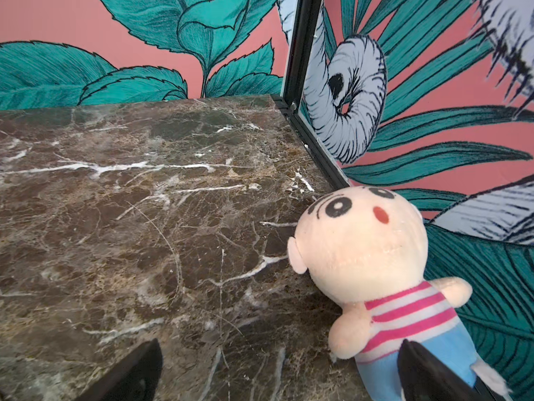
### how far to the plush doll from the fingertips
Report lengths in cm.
Approx. 10.8 cm.

